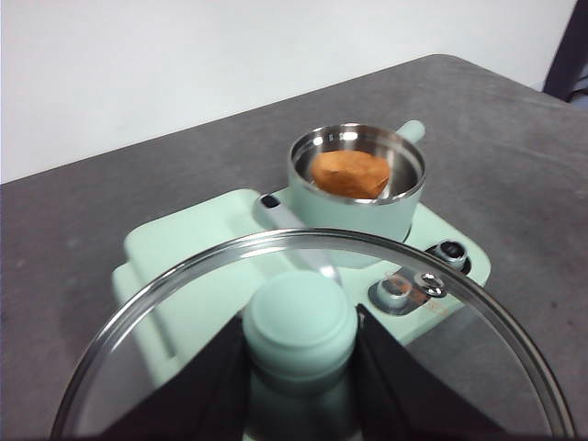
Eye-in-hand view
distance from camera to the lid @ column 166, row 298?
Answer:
~0.167 meters
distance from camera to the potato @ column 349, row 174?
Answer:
~0.482 meters
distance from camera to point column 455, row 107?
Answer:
~0.871 meters
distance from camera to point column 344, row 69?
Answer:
~0.942 meters
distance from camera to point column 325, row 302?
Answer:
~0.103 meters
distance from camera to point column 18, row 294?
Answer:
~0.498 meters
